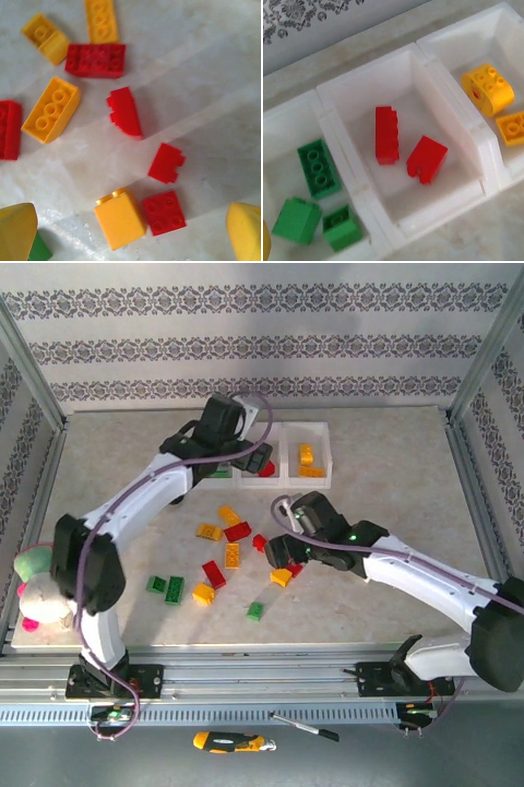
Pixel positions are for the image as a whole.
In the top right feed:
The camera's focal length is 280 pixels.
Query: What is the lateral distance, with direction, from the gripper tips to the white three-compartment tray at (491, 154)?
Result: 8.1 cm to the right.
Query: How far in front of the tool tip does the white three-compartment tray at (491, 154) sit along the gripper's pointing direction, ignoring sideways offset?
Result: About 15.5 cm.
